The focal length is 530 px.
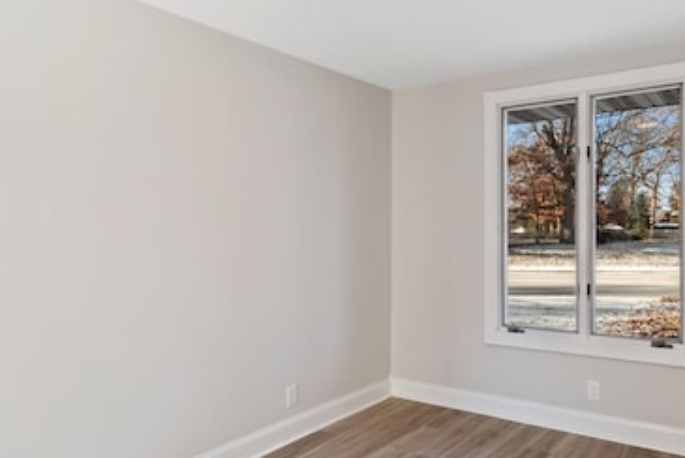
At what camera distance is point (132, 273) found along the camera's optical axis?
2.78m

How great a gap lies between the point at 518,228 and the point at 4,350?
2987 mm

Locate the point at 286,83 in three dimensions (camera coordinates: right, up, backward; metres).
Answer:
(-0.34, 0.94, -3.52)

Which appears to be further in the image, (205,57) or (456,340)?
(456,340)

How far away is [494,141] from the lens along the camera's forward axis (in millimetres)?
3761

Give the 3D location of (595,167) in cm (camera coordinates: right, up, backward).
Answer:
(169, 41, -332)

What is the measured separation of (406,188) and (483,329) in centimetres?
127

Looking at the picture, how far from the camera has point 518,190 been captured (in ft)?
12.2

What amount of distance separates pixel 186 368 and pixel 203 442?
434 mm

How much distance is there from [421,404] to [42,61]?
3.24 meters

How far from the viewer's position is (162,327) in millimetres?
2903

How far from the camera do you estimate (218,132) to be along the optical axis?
3128 mm

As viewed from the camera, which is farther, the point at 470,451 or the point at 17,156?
the point at 470,451

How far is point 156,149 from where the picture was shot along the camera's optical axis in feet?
9.39

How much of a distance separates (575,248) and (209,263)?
91.7 inches

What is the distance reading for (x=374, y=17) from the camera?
2.87 metres

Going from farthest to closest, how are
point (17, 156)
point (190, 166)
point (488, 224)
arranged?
1. point (488, 224)
2. point (190, 166)
3. point (17, 156)

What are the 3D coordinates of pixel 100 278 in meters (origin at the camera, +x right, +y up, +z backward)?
(-1.10, -0.23, -2.67)

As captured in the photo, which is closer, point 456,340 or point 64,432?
point 64,432

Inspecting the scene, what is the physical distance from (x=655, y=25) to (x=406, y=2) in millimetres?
1416

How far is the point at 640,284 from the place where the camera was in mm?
3150

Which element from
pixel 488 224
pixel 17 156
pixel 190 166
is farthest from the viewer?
pixel 488 224

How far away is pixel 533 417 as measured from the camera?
3.56 meters
